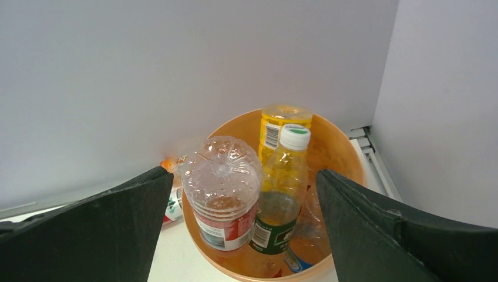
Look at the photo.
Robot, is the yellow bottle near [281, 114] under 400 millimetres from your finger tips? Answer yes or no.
Yes

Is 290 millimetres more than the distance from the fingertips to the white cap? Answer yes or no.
Yes

